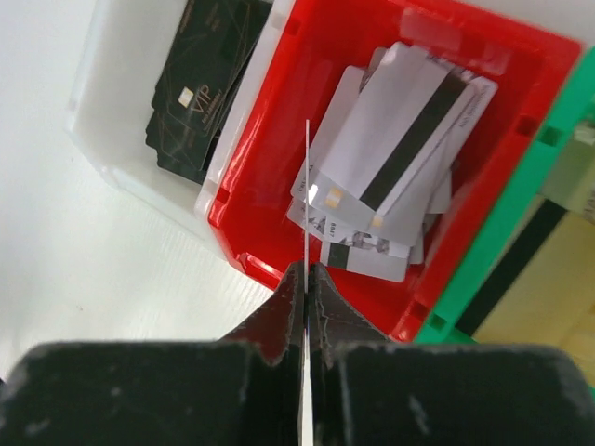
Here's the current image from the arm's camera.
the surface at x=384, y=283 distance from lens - 25 cm.
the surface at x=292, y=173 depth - 25 cm.
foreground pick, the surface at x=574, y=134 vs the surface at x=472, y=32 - The surface at x=472, y=32.
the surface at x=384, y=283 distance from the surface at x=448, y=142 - 9 cm.
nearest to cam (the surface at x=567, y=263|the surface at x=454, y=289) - The surface at x=454, y=289.
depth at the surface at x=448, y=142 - 22 cm.
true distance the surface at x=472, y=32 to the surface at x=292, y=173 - 13 cm.
